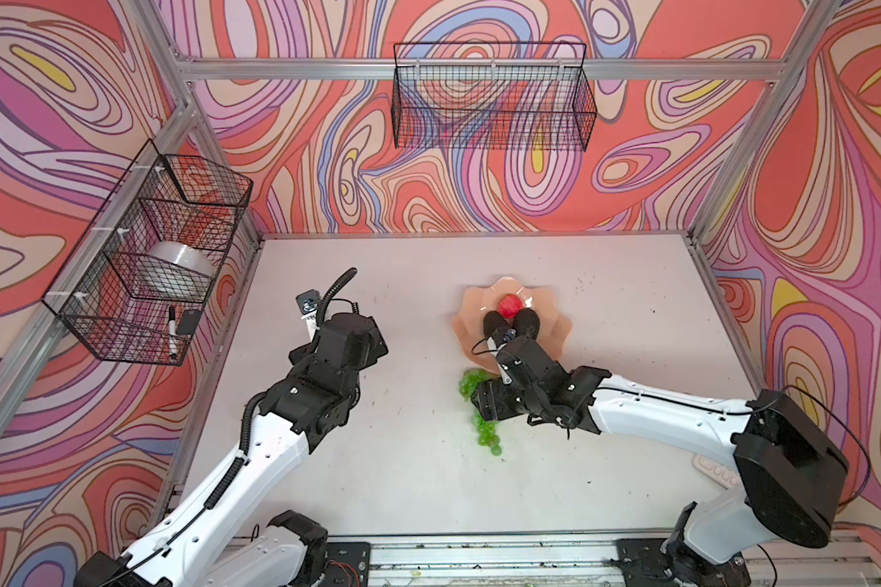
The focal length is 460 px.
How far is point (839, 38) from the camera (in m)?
0.827
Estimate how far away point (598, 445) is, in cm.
87.6
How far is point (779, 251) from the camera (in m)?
0.970
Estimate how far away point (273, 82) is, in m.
0.959
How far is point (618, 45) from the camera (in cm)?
92.0
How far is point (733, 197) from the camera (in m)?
1.141
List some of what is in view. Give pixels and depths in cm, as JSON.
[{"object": "silver tape roll", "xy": [178, 267], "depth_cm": 70.8}]
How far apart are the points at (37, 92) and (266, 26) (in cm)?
39.5
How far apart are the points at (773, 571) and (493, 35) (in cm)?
100.7
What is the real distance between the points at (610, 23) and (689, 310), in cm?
65.4
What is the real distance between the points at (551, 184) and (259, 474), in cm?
94.0
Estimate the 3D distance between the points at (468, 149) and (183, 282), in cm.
66.9
